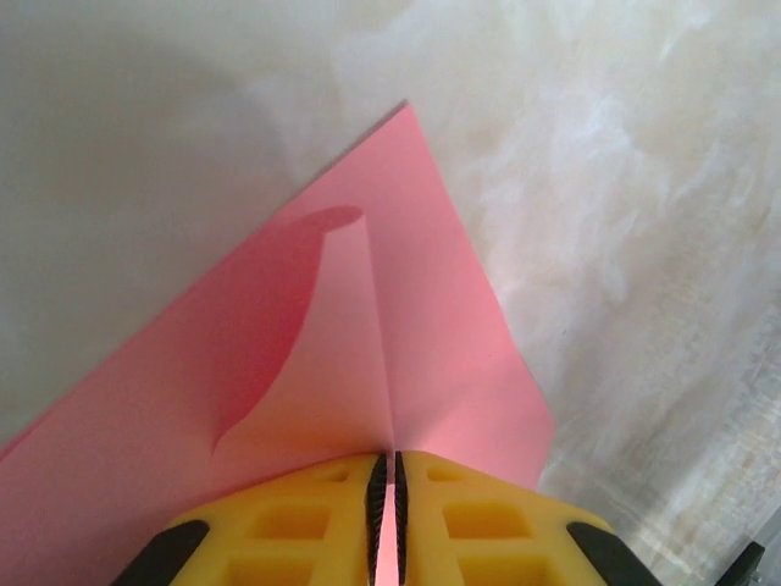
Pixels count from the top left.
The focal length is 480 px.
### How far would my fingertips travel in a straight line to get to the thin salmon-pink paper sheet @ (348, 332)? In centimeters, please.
3 cm

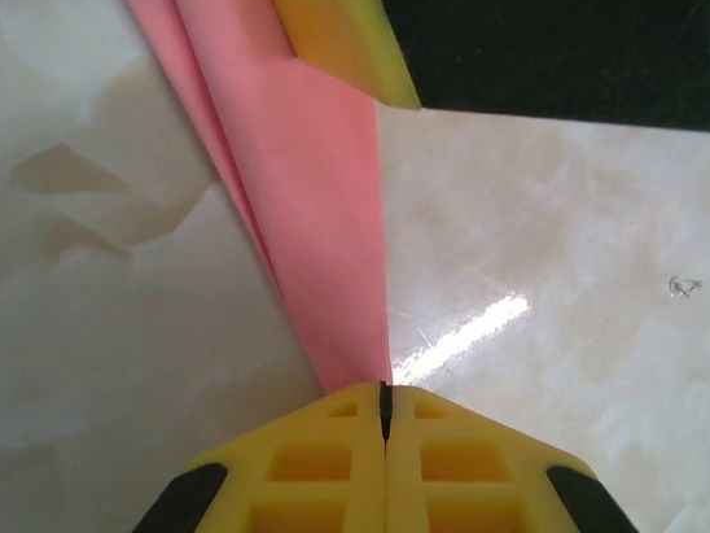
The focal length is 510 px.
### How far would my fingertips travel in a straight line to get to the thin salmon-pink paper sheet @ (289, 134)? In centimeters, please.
5 cm

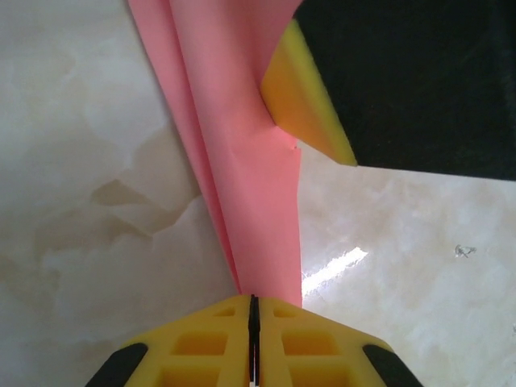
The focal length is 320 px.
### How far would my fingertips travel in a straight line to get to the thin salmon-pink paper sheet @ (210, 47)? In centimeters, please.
8 cm

